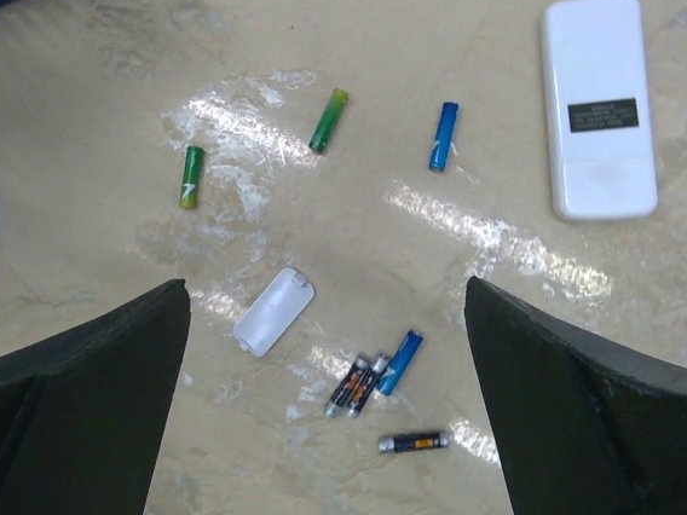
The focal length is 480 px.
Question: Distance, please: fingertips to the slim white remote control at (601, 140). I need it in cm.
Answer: 21.2 cm

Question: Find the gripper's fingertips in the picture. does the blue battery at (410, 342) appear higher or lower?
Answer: lower

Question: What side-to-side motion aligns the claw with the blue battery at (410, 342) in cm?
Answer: 5.1 cm right

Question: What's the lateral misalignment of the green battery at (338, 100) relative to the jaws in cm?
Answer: 0.6 cm right

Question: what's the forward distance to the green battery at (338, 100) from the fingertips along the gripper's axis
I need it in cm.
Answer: 18.2 cm

